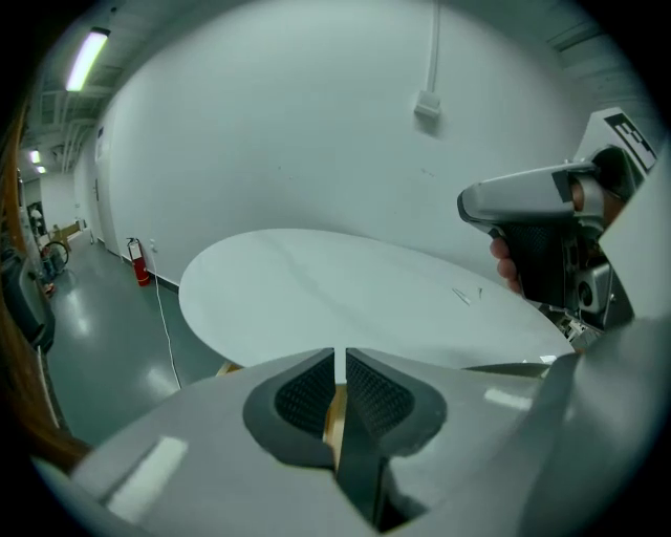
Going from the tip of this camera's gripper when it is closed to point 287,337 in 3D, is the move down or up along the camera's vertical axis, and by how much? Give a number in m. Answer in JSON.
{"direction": "down", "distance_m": 0.025}

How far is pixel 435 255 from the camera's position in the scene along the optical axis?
2.081 ft

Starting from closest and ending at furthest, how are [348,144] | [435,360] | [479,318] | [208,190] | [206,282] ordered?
[435,360]
[206,282]
[479,318]
[348,144]
[208,190]

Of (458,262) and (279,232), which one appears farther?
(458,262)

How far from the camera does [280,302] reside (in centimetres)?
22.1

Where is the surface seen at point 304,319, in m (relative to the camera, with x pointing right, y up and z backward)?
(-0.044, -0.066, -0.202)

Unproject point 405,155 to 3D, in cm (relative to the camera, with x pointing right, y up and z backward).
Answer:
(24.9, 42.0, -48.3)

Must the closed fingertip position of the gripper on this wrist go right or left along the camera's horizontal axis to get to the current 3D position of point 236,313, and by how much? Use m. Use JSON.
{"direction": "left", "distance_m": 0.140}

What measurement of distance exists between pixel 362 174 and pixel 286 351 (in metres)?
0.605

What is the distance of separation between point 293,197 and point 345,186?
0.715 ft

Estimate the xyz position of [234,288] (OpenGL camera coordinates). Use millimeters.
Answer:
(-162, -30, -223)

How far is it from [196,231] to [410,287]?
3.573ft

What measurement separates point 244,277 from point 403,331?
272mm

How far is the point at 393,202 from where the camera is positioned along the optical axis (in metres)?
0.568

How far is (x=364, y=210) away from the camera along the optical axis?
1.955 feet

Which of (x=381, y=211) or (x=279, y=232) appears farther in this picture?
(x=381, y=211)

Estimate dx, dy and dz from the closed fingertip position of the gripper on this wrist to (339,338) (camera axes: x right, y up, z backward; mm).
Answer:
(-6, -31, -76)

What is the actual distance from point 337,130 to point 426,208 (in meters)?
0.451

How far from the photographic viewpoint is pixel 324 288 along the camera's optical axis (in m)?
0.272

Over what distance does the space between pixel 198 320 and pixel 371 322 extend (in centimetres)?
23.1

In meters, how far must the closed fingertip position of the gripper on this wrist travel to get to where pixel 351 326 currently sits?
0.100

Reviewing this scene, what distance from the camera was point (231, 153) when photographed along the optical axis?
0.534 m

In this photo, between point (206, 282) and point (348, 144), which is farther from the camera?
point (348, 144)

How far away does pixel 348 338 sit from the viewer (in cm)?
18.9

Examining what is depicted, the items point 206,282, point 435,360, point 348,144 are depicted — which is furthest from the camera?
point 348,144

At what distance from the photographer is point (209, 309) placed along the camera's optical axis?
174 mm

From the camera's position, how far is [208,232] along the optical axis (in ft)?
2.372
